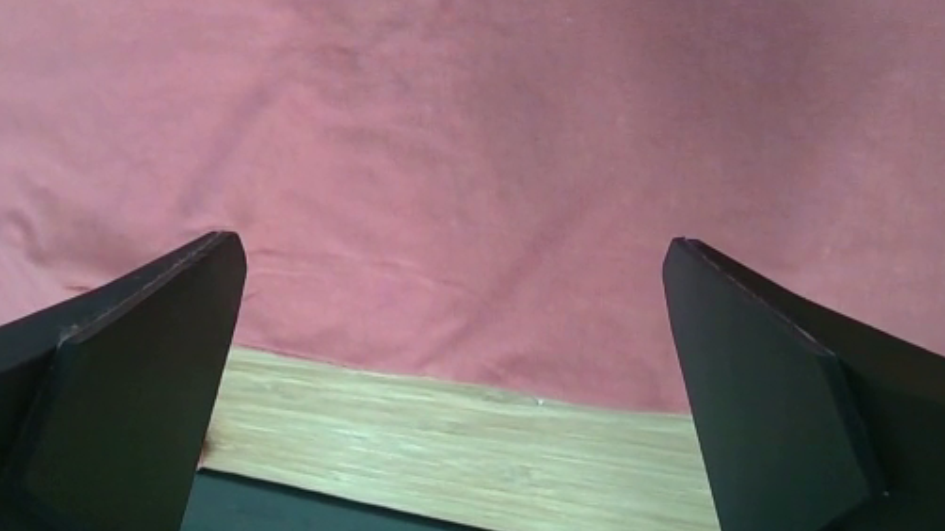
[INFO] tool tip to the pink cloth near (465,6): 0.097 m
